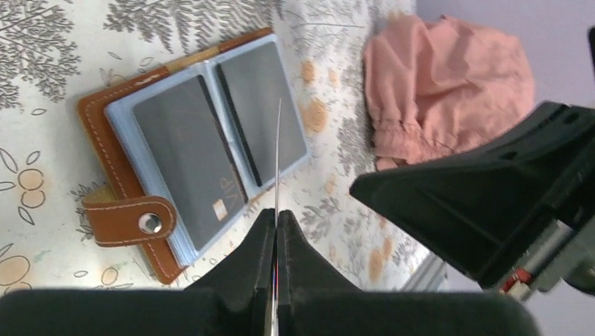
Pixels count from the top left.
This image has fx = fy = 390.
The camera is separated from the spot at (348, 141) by 404 mm.
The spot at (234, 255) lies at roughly 97 mm from the camera.
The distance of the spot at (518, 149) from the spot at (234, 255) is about 166 mm.
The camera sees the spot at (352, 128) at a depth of 410 mm.
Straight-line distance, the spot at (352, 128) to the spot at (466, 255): 217 mm.
